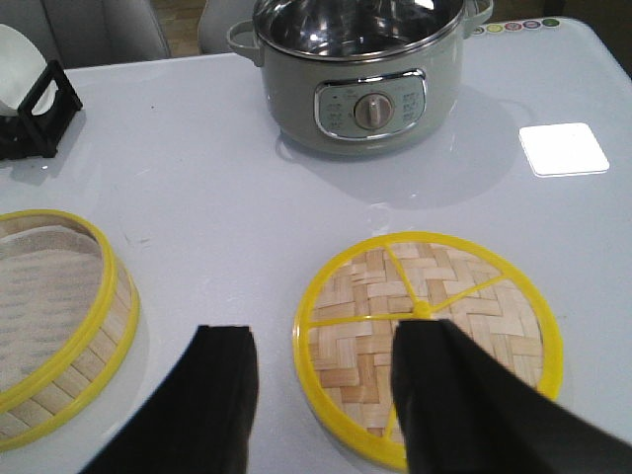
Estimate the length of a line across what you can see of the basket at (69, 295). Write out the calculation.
Physical size ≈ 19.1 cm
Edge pixels: (69, 214), (69, 418)
Size in the image = 418 - 214 = 204 px
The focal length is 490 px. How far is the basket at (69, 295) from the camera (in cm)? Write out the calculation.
Depth = focal length * physical size / size in the image = 490 * 19.1 / 204 = 45.9 cm
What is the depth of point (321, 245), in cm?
51.0
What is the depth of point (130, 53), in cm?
83.7
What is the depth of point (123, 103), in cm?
72.3
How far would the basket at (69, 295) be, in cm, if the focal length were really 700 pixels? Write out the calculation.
Depth = focal length * physical size / size in the image = 700 * 19.1 / 204 = 65.5 cm
